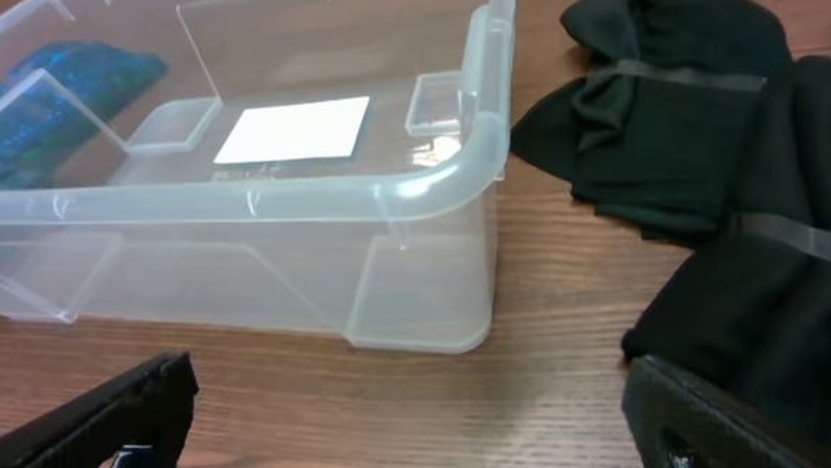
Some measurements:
(1) Distance from the jaw tips to the black garments near <701, 138> along the approach axis? No need to be exact. Answer in a sentence.
Solution: Ignoring sideways offset, the black garments near <701, 138> are ahead of the fingertips along the gripper's pointing direction by 18 cm.
(2) need to line the fingers up with the black garments near <701, 138>, which way, left or right? Answer in a sentence.
Solution: With respect to the fingers, the black garments near <701, 138> are located on the right.
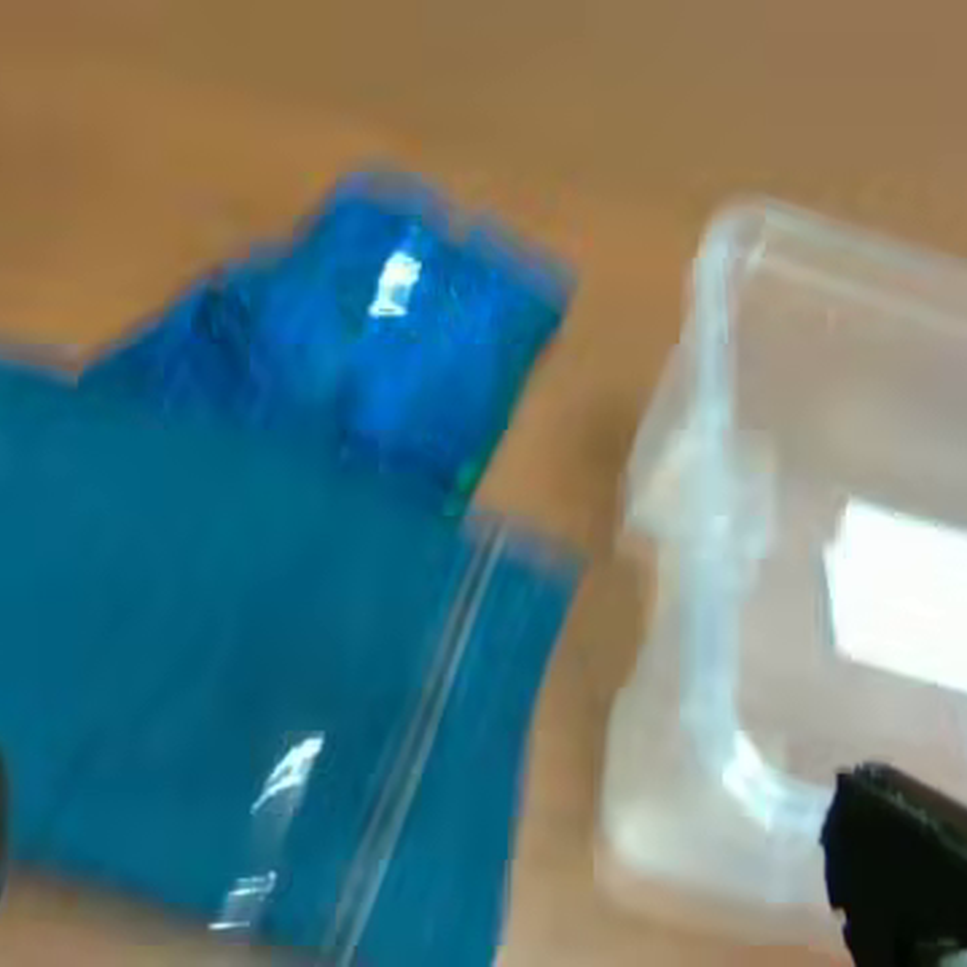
(3) Distance from the jaw tips to the flat blue bag near <100, 670> along the approach axis? No need to be exact. Answer in a sentence.
Solution: Ignoring sideways offset, the flat blue bag near <100, 670> is ahead of the fingertips along the gripper's pointing direction by 17 cm.
(4) need to line the fingers up with the flat blue bag near <100, 670>, which way, left or right? Answer in a sentence.
Solution: With respect to the fingers, the flat blue bag near <100, 670> is located on the left.
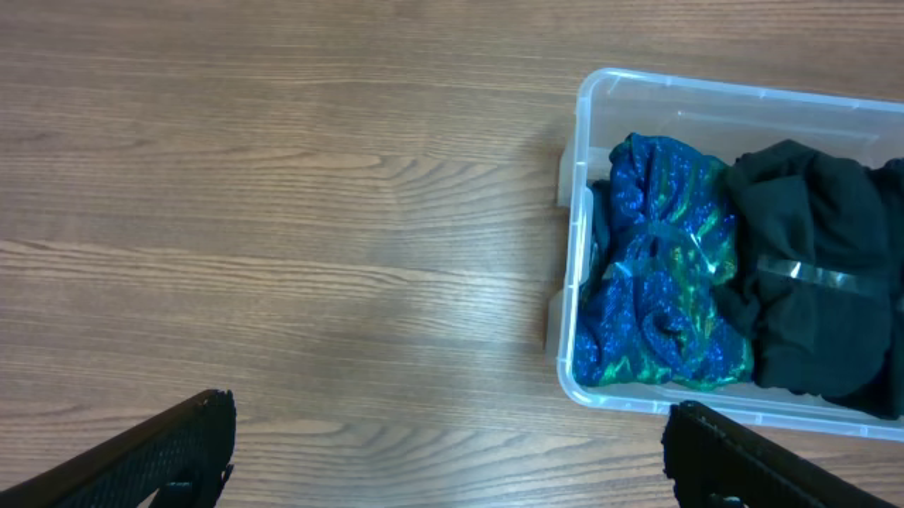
(5) Distance from the jaw tips to the container near <572, 284> along the approach axis? No need to be exact. Answer in a sentence.
Solution: Ignoring sideways offset, the container near <572, 284> is ahead of the fingertips along the gripper's pointing direction by 24 cm.
(6) need to line the fingers up with the container near <572, 284>, which way, left or right? Answer in a sentence.
Solution: With respect to the fingers, the container near <572, 284> is located on the right.
